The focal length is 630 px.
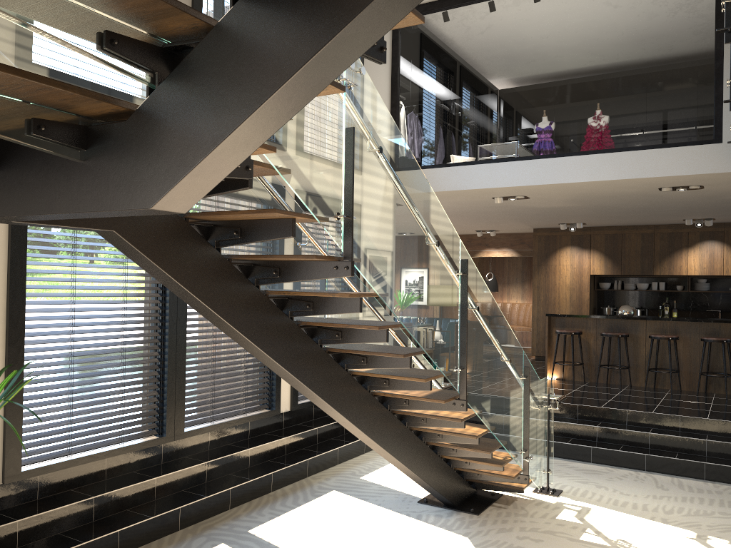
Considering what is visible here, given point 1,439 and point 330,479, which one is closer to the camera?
point 1,439

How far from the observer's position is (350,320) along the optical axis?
150 inches

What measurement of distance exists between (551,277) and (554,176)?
560 cm

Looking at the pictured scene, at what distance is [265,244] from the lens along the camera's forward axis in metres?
4.19

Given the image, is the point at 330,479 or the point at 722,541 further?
the point at 330,479

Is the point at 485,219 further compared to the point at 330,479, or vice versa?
the point at 485,219

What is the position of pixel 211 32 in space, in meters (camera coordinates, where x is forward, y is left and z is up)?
(1.53, 0.37, 0.61)

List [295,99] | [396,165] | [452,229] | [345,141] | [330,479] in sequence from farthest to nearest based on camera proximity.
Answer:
1. [330,479]
2. [452,229]
3. [396,165]
4. [345,141]
5. [295,99]

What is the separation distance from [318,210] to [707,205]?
330 inches

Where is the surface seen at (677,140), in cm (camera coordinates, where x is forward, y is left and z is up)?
(2572, -1269, 576)

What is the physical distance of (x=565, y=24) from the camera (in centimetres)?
2852

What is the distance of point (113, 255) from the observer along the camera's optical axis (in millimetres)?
5306

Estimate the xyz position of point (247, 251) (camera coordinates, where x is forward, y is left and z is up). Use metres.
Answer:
(4.03, 0.75, 0.20)

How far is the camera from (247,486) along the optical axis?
562 centimetres

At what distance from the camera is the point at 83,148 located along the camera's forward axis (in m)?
1.76

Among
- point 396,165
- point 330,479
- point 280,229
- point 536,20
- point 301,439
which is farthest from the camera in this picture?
point 536,20

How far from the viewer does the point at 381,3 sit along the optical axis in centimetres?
132

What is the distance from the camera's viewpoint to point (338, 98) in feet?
9.76

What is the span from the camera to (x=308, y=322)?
3583 mm

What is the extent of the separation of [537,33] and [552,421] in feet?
89.7

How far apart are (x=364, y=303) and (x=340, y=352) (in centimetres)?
136

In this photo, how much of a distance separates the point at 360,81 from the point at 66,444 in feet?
11.6

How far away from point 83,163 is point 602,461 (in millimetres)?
6751
